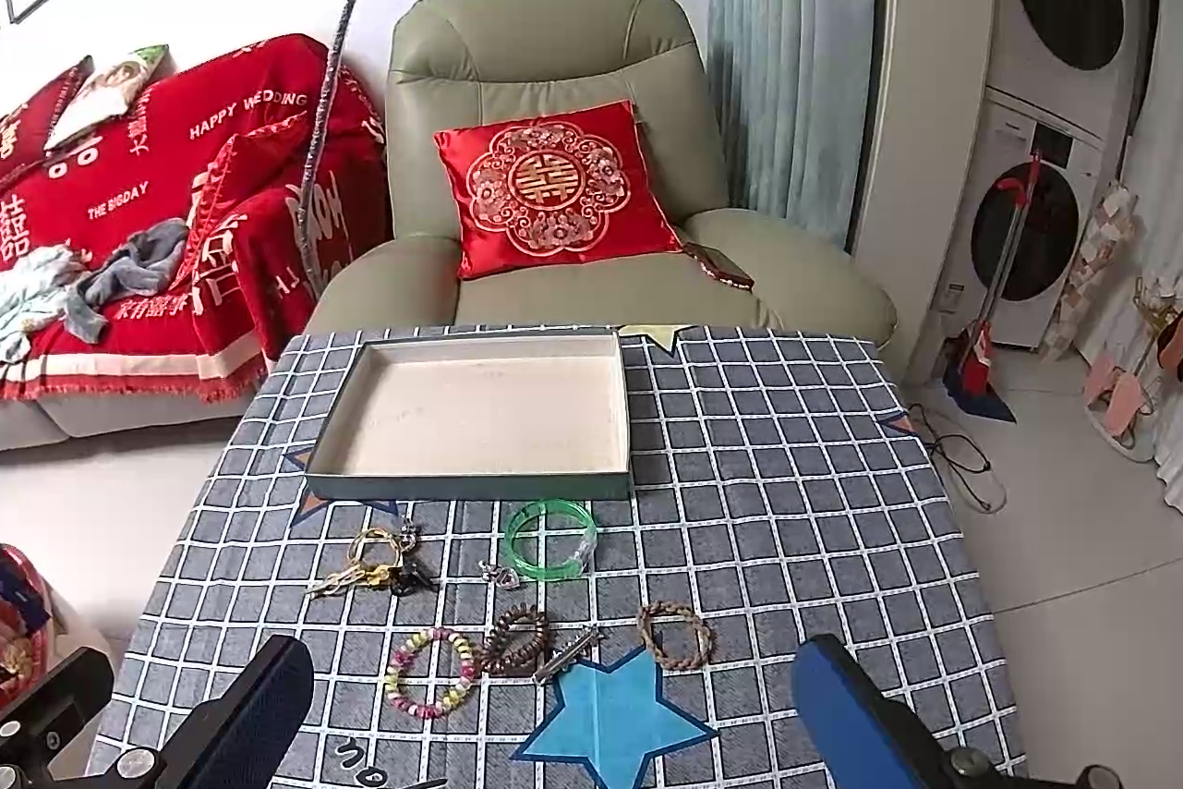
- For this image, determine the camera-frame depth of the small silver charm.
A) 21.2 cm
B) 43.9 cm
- B
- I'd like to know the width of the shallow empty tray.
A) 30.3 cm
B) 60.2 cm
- A
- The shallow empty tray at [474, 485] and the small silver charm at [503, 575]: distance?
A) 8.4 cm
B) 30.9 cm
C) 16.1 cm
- A
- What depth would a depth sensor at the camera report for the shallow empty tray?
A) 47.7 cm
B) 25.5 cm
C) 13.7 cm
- A
